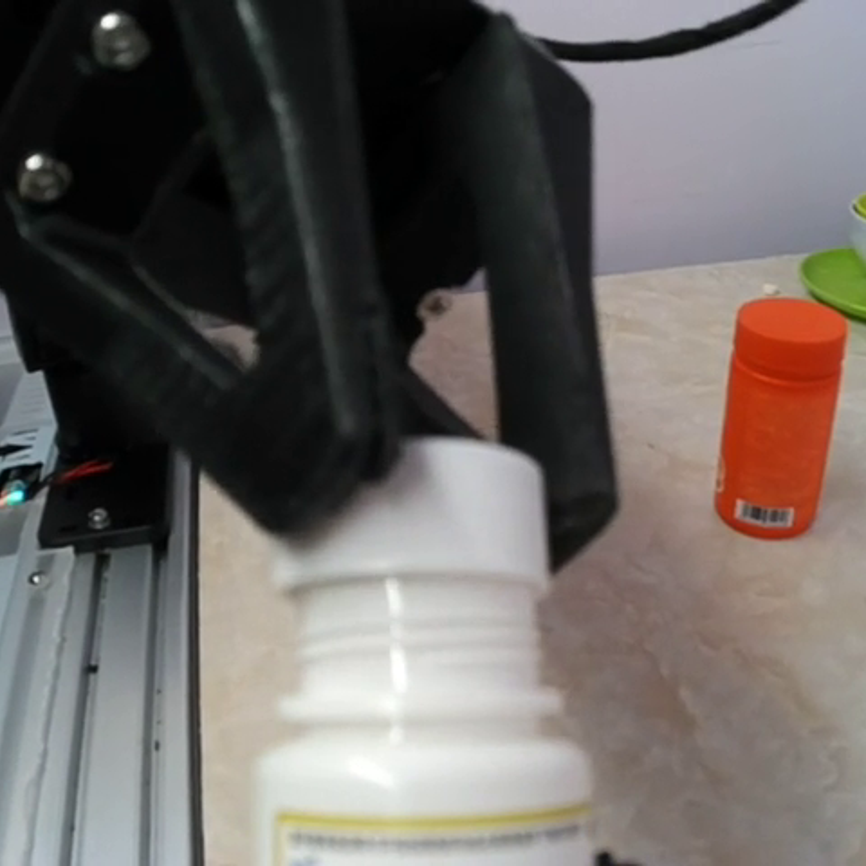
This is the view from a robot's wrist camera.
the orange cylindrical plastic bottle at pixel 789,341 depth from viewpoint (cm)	38.0
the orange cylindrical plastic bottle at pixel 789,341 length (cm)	11.4
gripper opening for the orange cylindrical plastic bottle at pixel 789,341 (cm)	5.0
